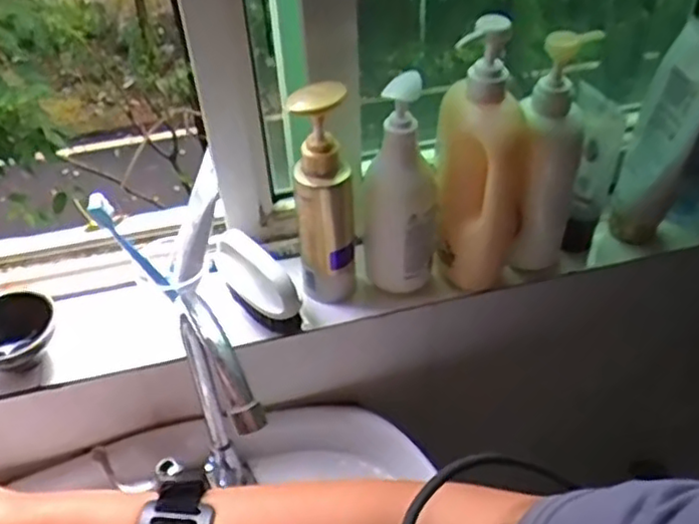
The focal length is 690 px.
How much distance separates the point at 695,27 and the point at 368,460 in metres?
0.526

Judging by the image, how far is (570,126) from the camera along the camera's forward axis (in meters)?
0.630

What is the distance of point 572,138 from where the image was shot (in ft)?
2.102

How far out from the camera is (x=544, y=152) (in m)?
0.647

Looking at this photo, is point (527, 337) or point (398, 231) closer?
point (398, 231)

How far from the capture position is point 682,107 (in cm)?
66.8

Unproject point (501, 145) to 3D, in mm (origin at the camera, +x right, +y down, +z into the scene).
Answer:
(135, -104, 619)

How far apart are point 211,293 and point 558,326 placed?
639 millimetres

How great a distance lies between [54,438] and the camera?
724mm

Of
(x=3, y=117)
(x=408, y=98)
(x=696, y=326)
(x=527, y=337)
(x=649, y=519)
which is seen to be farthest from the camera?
(x=3, y=117)

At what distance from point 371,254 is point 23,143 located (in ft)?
6.565

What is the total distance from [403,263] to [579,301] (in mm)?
473

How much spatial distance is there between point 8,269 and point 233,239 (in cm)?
27.3

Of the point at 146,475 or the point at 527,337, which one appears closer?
the point at 146,475

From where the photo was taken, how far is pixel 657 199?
74.4 centimetres

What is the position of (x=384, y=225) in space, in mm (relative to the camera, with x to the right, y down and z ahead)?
(34, -36, 677)

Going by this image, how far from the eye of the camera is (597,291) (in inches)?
39.94

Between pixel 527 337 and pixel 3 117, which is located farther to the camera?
pixel 3 117

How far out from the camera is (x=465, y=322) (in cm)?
117.4

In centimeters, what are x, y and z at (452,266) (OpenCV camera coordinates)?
(10.5, 0.5, 70.8)

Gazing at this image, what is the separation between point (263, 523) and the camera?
33.6 cm

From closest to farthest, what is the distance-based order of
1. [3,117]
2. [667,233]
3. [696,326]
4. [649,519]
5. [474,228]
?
1. [649,519]
2. [474,228]
3. [667,233]
4. [696,326]
5. [3,117]

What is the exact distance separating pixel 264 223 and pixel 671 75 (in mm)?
434
